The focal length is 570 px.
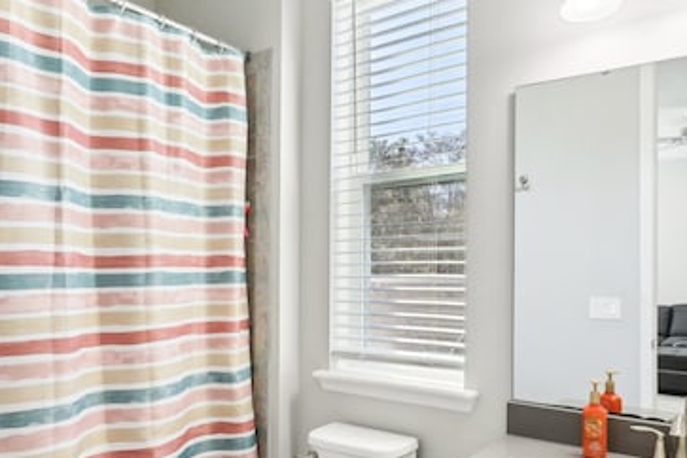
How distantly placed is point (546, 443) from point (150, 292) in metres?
1.28

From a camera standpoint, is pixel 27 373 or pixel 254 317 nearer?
pixel 27 373

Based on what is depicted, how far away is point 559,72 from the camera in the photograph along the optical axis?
1.64m

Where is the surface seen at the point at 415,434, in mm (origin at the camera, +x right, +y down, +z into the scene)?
(245, 693, 1859)

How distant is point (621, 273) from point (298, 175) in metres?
1.24

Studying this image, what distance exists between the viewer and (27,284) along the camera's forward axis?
1.55m

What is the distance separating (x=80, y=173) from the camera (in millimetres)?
1731

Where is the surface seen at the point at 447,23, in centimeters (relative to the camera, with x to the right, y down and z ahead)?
(35, -68, 193)

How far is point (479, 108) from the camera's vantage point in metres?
1.80

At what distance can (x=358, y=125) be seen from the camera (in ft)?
7.02

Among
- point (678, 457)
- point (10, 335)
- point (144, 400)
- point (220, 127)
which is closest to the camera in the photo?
point (678, 457)

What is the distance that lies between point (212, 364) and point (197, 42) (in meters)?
1.15

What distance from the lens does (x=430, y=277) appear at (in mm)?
1910

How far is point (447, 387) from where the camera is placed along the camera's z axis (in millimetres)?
1794

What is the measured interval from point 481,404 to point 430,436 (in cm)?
22

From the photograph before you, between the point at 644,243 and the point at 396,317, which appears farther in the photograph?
the point at 396,317

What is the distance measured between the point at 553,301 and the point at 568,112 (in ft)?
1.78

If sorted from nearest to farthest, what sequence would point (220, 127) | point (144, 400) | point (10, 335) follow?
point (10, 335) → point (144, 400) → point (220, 127)

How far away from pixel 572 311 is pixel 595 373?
18 centimetres

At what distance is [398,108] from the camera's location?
2.04 metres

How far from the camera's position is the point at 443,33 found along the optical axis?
1.94 m

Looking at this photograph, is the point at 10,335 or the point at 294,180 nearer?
the point at 10,335

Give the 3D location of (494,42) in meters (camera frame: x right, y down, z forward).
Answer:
(0.47, -0.57, 1.77)
